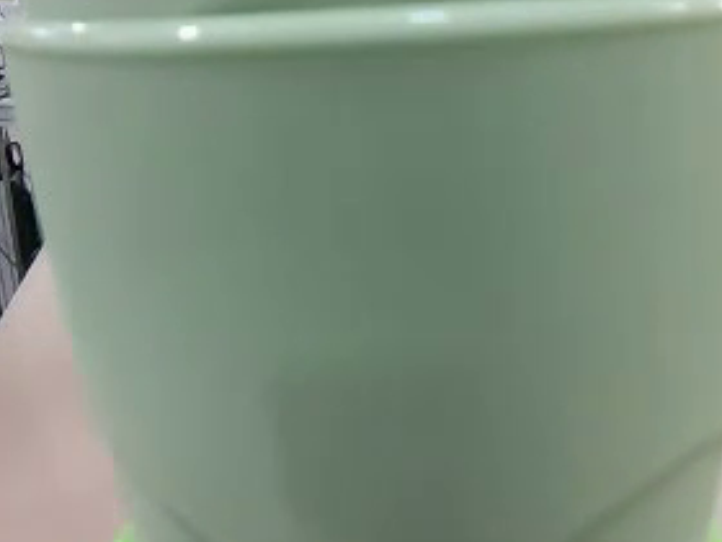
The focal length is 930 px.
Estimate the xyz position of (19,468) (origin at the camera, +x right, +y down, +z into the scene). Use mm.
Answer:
(-196, 116, 502)

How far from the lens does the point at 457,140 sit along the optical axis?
55 millimetres

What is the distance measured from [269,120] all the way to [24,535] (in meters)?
0.449

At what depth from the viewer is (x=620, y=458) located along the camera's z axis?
70 millimetres

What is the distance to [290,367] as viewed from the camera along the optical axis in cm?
6.4

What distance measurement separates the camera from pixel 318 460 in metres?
0.068

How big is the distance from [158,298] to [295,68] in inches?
0.84

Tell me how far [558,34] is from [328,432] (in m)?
0.032

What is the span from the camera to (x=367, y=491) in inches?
2.70

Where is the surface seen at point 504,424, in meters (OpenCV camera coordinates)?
(0.010, 0.011, 0.065)

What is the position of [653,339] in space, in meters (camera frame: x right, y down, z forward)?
(0.022, 0.005, 0.066)

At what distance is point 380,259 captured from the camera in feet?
0.194

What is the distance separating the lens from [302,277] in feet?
0.199

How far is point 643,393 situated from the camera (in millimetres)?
68

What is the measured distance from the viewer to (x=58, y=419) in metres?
0.554
